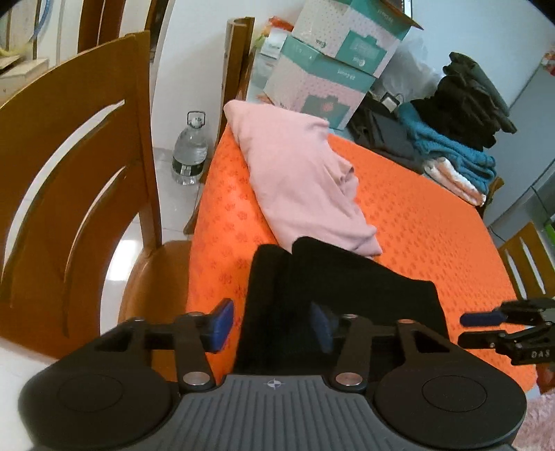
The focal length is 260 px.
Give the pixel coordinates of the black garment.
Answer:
(333, 295)

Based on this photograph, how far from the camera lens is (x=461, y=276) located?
39.4 cm

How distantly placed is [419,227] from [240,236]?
0.339 m

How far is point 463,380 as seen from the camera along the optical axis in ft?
0.157

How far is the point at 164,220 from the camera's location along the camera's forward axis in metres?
1.144

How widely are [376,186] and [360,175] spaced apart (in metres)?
0.035

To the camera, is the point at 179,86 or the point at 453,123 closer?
the point at 453,123

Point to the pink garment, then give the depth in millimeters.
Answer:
(302, 180), 290 millimeters

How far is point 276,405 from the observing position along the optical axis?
0.051 metres

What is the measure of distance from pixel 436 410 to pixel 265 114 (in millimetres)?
385

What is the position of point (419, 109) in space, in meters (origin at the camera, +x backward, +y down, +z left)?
(-0.621, -0.398, -0.442)

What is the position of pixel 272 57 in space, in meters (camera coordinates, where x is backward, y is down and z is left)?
(-0.743, -0.640, 0.006)

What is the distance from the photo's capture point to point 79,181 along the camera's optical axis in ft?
0.848

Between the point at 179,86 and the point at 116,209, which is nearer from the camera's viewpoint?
the point at 116,209

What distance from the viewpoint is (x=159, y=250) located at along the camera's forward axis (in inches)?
22.75

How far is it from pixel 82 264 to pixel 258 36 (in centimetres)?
98.8

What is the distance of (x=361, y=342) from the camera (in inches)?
3.07

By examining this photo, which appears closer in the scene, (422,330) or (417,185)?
(422,330)

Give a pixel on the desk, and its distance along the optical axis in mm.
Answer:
[434,222], 459 mm

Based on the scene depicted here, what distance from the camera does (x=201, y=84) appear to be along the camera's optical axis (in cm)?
103.7
